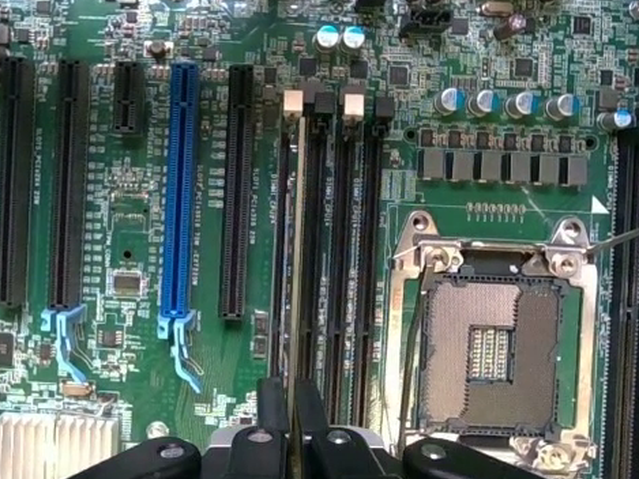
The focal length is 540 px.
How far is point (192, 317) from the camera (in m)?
0.194
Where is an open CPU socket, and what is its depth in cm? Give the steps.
Position in the image: (492, 351)
Edges: (387, 341), (593, 350)
Apparent size = √((593 - 387)² + (350 - 341)²) = 206 px
Real size ≈ 7.6 cm
Distance = focal length × real size / apparent size = 540 × 7.6 / 206 = 19.9 cm
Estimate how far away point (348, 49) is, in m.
0.194
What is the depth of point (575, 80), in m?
0.197
